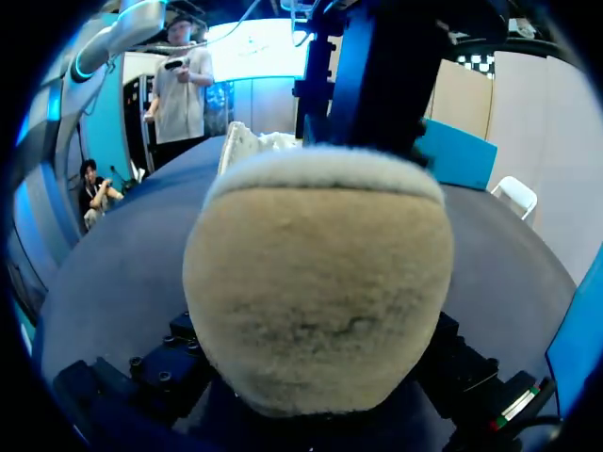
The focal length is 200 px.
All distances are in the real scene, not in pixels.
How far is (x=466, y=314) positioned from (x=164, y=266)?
0.289 metres

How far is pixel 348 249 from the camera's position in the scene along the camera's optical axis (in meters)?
0.045

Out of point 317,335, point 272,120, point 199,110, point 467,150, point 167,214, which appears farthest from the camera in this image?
point 272,120

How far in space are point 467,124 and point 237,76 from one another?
2664 mm

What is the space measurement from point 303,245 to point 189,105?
151.2 cm

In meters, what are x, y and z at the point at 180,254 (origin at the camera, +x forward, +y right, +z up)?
(0.172, -0.140, -0.024)

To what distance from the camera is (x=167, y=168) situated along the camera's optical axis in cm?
42.2

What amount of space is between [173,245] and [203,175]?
0.749 feet

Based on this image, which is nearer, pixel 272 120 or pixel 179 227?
pixel 179 227

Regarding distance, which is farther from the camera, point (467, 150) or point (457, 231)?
point (467, 150)

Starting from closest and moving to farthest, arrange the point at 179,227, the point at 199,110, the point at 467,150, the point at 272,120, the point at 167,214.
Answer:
1. the point at 179,227
2. the point at 167,214
3. the point at 467,150
4. the point at 199,110
5. the point at 272,120

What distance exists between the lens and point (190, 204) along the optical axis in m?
0.255

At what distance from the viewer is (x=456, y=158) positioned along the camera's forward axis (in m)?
0.355

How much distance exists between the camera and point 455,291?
0.486ft

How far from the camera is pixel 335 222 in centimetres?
4.5

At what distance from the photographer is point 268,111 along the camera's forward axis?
68.28 inches

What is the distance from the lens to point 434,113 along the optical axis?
5.942 feet

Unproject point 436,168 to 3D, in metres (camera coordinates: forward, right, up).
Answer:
(0.369, 0.273, 0.142)

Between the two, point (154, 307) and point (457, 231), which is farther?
point (457, 231)

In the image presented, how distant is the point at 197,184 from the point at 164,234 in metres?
0.155

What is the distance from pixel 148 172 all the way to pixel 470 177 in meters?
2.743

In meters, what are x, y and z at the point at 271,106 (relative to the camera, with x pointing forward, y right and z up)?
(1.695, -0.438, 1.266)

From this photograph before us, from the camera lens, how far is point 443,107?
1.718m
